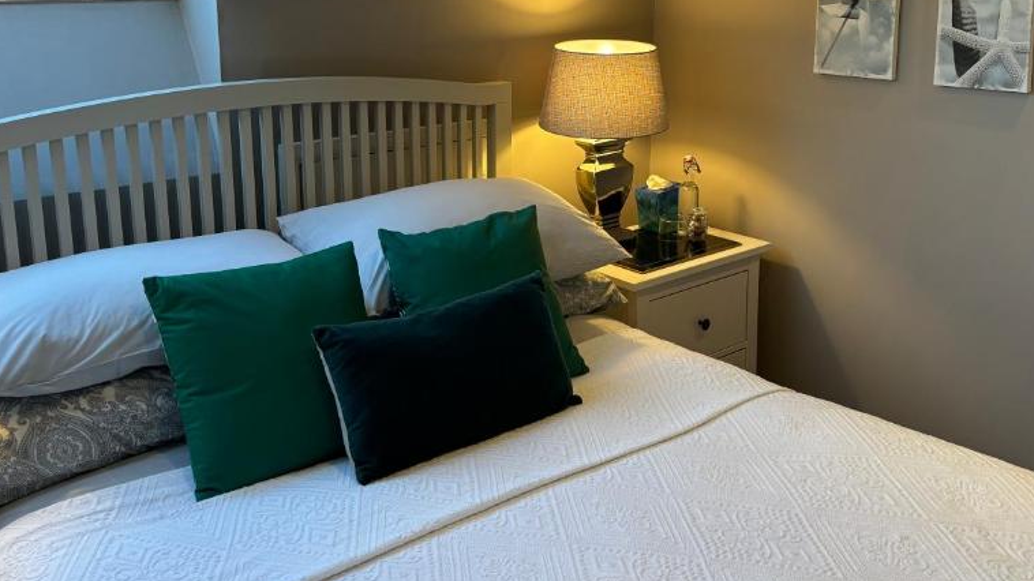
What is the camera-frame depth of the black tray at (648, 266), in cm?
296.9
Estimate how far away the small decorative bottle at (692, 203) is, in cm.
310.9
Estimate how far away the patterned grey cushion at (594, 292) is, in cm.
256.4
